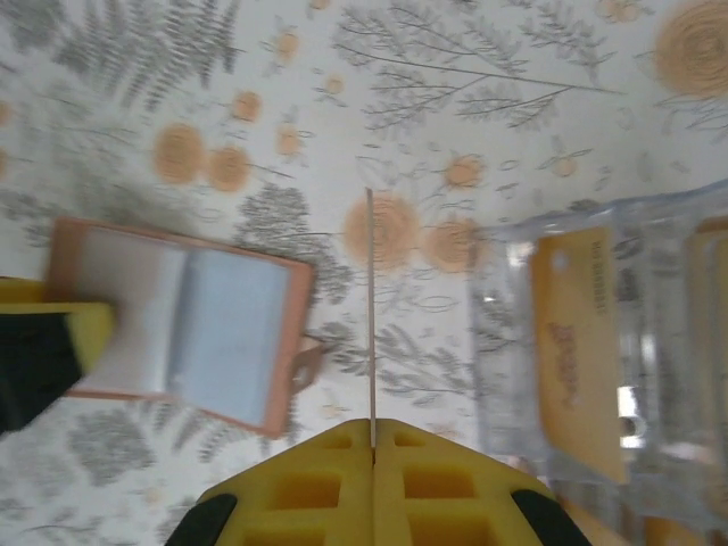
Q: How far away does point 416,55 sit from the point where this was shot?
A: I'd estimate 23.7 centimeters.
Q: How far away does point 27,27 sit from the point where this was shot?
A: I'd estimate 32.9 centimeters.
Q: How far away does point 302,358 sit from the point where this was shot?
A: I'd estimate 25.6 centimeters.
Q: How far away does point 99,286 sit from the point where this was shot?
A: I'd estimate 26.9 centimeters.
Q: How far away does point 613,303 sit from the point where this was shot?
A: I'd estimate 14.3 centimeters.
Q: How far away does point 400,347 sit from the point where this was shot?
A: I'd estimate 23.8 centimeters.
